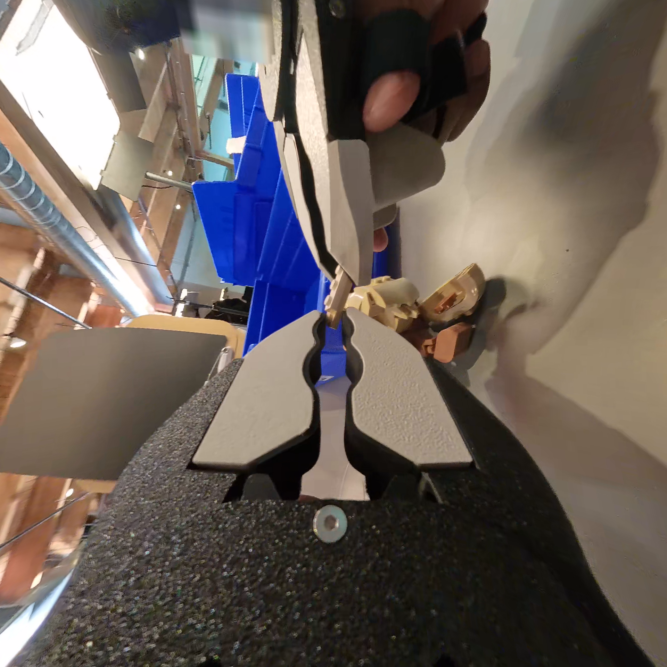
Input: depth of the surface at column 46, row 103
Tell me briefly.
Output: Around 47.5cm.
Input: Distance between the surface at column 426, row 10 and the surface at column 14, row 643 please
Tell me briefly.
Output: Estimated: 542.1cm.
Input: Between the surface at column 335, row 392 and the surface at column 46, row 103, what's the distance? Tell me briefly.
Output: I get 68.7cm.
